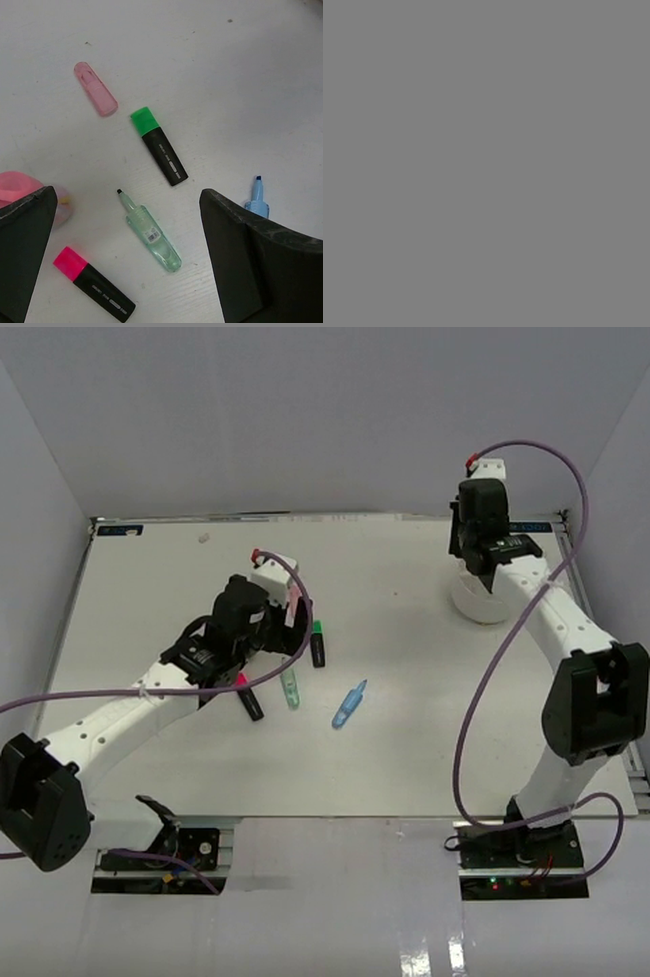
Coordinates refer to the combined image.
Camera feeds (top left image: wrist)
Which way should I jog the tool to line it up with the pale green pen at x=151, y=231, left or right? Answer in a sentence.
The answer is right.
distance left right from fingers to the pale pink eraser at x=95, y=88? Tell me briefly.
4.9 cm left.
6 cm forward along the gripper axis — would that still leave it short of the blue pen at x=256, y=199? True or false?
true
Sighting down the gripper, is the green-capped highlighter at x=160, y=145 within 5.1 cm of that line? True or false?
false
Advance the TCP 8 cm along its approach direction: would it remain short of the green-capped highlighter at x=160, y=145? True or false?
true
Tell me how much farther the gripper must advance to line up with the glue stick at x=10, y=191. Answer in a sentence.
I'd say 2.8 cm.
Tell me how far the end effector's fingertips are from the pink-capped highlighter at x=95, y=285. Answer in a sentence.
I estimate 19.1 cm.
